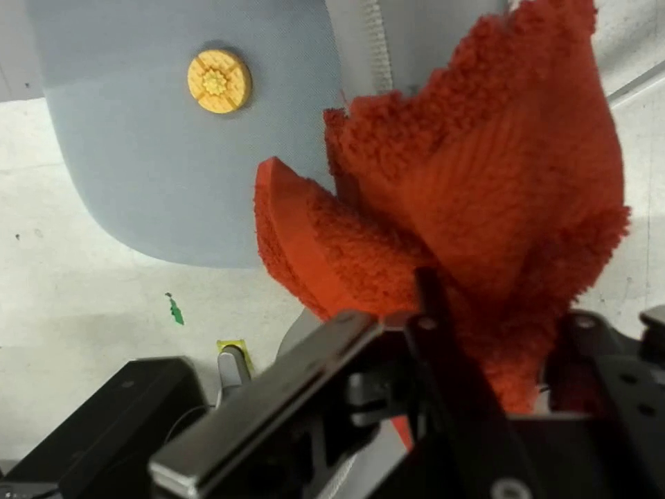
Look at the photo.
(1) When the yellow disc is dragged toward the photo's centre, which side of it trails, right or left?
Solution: left
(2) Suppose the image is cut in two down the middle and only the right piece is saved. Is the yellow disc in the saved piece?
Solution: no
